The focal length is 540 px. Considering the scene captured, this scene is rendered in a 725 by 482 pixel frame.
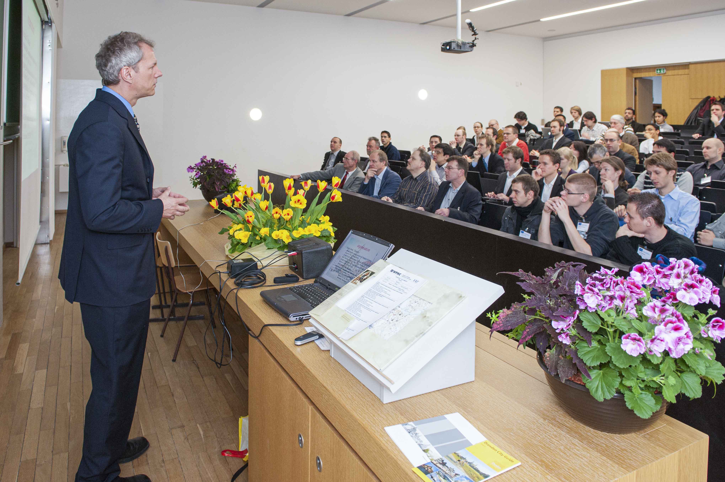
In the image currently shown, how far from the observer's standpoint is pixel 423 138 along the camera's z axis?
1192cm

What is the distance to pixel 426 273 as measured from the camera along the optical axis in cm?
150

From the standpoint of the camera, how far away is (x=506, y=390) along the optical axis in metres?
1.38

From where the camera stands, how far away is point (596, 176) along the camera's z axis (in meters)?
5.73

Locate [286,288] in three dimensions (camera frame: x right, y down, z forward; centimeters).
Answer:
(-29, 18, 206)

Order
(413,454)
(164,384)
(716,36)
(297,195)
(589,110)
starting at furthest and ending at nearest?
(589,110)
(716,36)
(164,384)
(297,195)
(413,454)

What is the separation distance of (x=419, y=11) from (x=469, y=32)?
2597 mm

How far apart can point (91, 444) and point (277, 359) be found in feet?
2.77

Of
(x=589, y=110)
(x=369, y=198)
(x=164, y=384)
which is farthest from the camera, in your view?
(x=589, y=110)

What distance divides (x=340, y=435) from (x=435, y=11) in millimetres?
10069

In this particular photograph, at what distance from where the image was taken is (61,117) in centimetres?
834

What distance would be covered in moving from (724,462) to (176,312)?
11.9 feet

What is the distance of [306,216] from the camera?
263 cm

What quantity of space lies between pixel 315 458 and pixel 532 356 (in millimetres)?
701

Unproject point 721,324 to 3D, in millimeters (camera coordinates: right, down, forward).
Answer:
(691, 161, 1038)

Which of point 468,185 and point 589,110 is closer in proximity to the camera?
point 468,185

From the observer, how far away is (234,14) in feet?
31.4

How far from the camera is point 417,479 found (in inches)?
39.4

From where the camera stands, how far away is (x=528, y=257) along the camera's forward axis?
2449mm

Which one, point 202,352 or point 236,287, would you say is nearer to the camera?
point 236,287

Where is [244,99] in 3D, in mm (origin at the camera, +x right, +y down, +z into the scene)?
(-2169, -2592, 9891)

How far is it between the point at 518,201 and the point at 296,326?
2.29 metres

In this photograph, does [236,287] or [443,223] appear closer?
[236,287]
